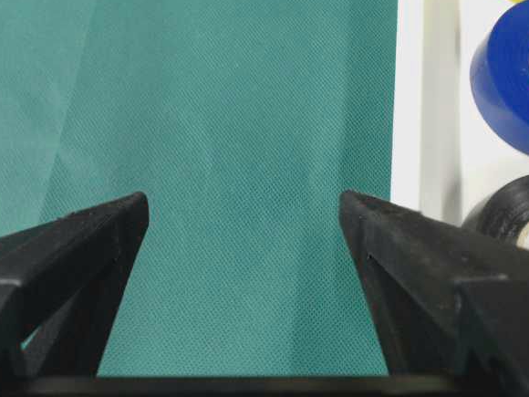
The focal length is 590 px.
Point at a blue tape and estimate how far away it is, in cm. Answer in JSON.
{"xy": [506, 90], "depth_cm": 24.9}
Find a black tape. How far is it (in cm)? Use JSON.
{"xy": [500, 218], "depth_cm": 23.2}
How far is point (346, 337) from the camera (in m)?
0.235
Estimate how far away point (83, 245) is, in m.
0.113
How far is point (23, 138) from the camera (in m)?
0.255
